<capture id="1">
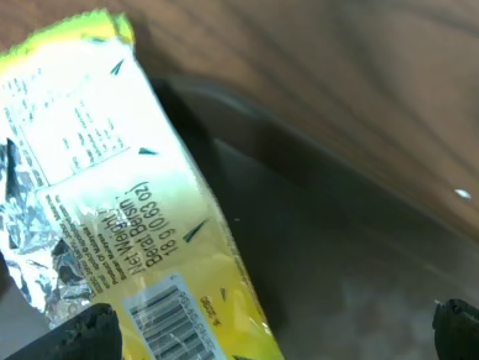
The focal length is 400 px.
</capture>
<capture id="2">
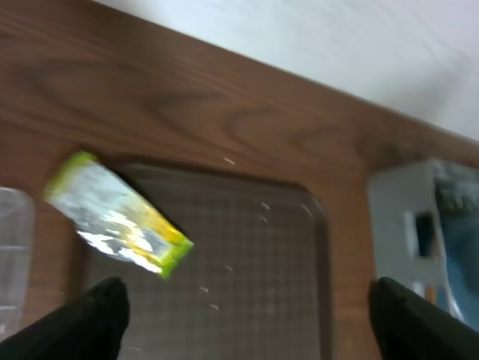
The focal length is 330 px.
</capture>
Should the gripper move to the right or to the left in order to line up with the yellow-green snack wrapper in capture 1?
left
